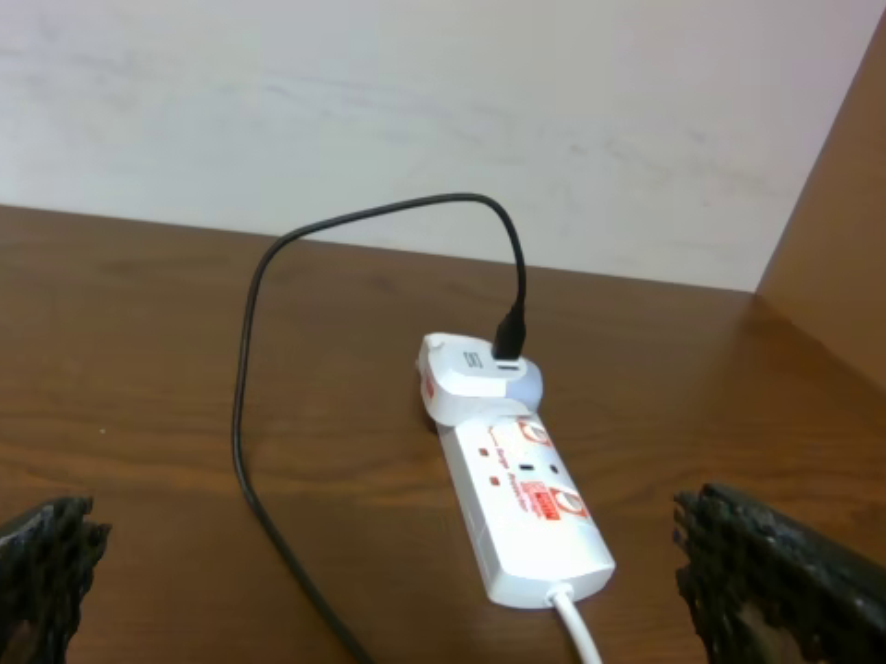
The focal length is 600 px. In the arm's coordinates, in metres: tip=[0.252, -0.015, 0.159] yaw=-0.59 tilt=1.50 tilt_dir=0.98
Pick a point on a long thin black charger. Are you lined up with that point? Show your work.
Long thin black charger: pixel (240, 369)
Going straight down, the gripper lands: below the picture
Error right in the picture ≈ -0.067 m
Error up in the picture ≈ 0.258 m
Picture right, in the arm's axes = (cos(yaw), sin(yaw)) = (cos(-0.59), sin(-0.59)) = (0.831, -0.556)
Picture up, in the arm's axes = (-sin(yaw), cos(yaw)) = (0.556, 0.831)
Move = error right × picture right + error up × picture up = -0.067 × (0.831, -0.556) + 0.258 × (0.556, 0.831) = (0.088, 0.252) m
Target = tip + move = (0.252, -0.015) + (0.088, 0.252) = (0.340, 0.237) m
Distance to move = √(0.088² + 0.252²) = 0.267 m
Lined up (within 0.02 m)? 0.267 ≥ 0.02, so no
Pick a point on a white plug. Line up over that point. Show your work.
White plug: pixel (456, 377)
Going straight down, the gripper lands: below the picture
Error right in the picture ≈ 0.062 m
Error up in the picture ≈ 0.223 m
Picture right, in the arm's axes = (cos(yaw), sin(yaw)) = (cos(-0.59), sin(-0.59)) = (0.831, -0.556)
Picture up, in the arm's axes = (-sin(yaw), cos(yaw)) = (0.556, 0.831)
Move = error right × picture right + error up × picture up = 0.062 × (0.831, -0.556) + 0.223 × (0.556, 0.831) = (0.176, 0.151) m
Target = tip + move = (0.252, -0.015) + (0.176, 0.151) = (0.428, 0.136) m
Distance to move = √(0.176² + 0.151²) = 0.232 m
Already lined up (within 0.02 m)? 0.232 ≥ 0.02, so no
